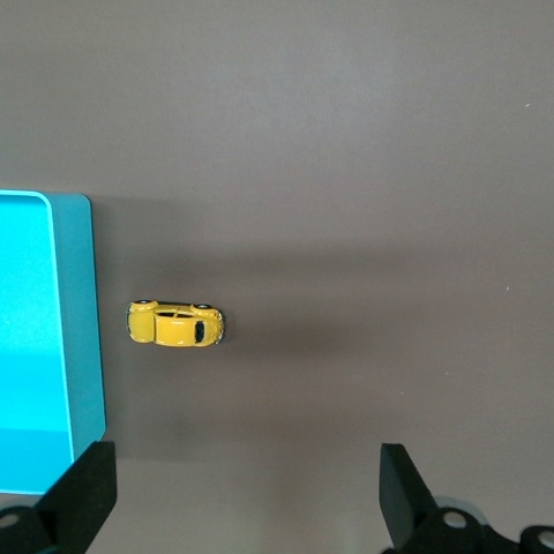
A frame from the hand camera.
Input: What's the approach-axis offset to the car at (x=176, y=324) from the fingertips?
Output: 32.8 centimeters in the pointing direction.
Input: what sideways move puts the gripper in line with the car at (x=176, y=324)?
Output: About 10.3 centimeters to the left, I think.
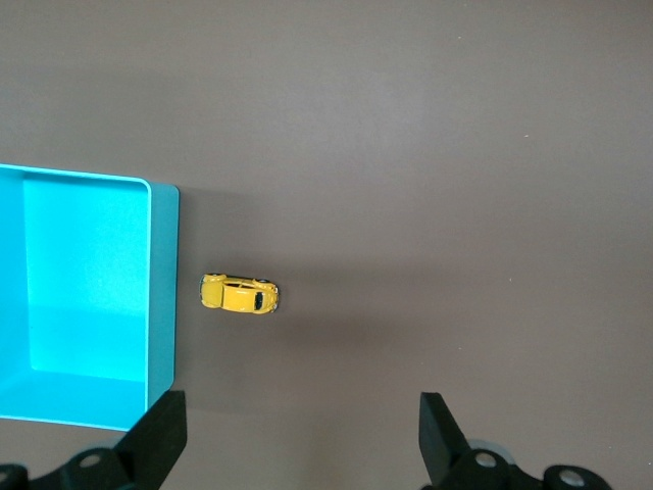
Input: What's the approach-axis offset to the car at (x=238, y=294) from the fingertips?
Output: 37.0 centimeters in the pointing direction.
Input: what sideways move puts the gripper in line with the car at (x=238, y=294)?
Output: About 11.4 centimeters to the left, I think.
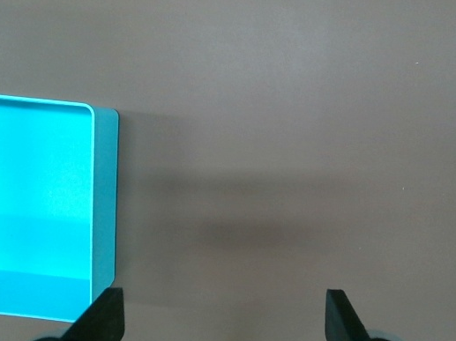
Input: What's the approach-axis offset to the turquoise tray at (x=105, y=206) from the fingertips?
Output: 34.9 centimeters in the pointing direction.
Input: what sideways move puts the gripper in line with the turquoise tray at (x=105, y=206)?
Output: About 20.6 centimeters to the left, I think.
